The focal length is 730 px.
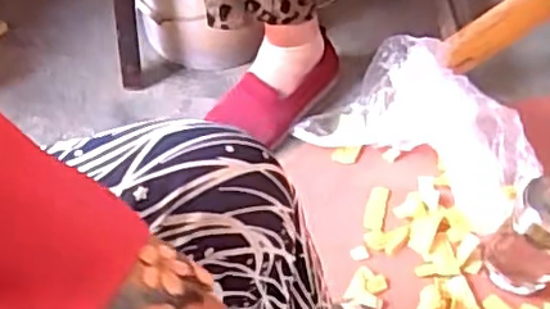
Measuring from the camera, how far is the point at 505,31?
952 millimetres

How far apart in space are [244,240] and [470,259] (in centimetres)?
57.3

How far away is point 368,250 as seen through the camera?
917 mm

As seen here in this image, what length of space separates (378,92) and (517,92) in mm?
225

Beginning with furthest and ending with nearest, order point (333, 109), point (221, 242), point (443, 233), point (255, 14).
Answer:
point (333, 109) → point (443, 233) → point (255, 14) → point (221, 242)

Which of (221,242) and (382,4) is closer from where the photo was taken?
(221,242)

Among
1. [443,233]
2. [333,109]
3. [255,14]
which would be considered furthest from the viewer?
[333,109]

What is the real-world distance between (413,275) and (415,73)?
0.24 metres

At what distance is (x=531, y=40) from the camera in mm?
1133

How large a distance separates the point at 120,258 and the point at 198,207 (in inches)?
5.60

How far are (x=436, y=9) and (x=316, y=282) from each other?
0.57 meters

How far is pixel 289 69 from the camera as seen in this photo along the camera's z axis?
95.3cm

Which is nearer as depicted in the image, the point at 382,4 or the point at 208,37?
the point at 208,37

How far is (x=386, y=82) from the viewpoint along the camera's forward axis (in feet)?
3.28

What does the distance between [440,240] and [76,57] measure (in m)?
0.56

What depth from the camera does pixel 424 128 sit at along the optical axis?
0.93 metres

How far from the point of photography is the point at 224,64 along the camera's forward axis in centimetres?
104.2

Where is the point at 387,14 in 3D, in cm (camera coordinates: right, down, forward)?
(16.3, -20.6, 109.5)

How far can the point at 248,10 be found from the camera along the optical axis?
0.84 meters

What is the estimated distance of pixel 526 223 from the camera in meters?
0.82

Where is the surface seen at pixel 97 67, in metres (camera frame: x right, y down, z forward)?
(-0.256, -0.126, 1.033)

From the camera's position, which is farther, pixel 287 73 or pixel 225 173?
pixel 287 73

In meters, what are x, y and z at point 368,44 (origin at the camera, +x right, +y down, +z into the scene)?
(0.136, -0.164, 1.103)
